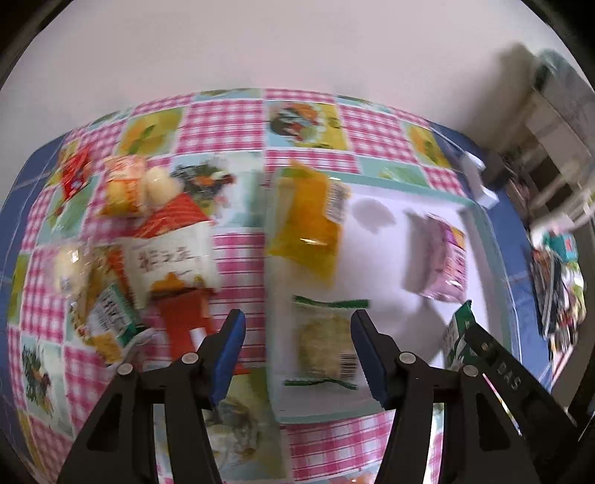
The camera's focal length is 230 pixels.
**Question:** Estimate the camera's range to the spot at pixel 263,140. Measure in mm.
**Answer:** 271 mm

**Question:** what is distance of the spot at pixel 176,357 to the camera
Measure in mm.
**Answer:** 141 mm

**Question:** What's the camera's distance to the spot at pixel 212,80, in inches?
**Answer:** 11 in

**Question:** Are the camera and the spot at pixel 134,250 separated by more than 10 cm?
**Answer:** yep

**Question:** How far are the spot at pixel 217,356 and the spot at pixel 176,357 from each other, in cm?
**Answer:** 9 cm

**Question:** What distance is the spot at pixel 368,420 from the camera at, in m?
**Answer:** 0.16 m

